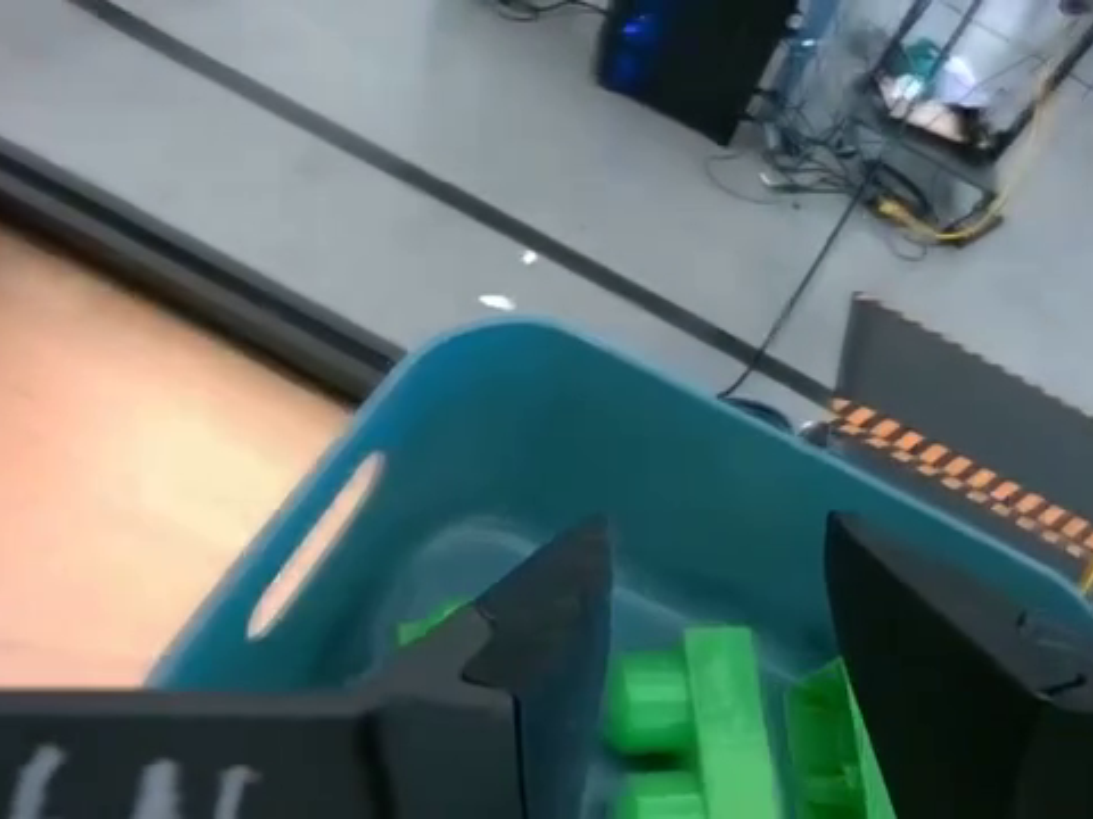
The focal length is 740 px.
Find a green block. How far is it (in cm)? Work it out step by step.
Position in the image: (681, 697)
Opposite edges: (609, 743), (764, 718)
Apparent size = sqrt((764 - 609)**2 + (743 - 718)**2) = 157 px
Physical size ~ 4.0 cm
Depth = focal length * physical size / apparent size = 740 * 4.0 / 157 = 18.9 cm
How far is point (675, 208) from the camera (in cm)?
187.0
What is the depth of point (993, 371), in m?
1.92
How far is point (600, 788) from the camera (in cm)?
18.8
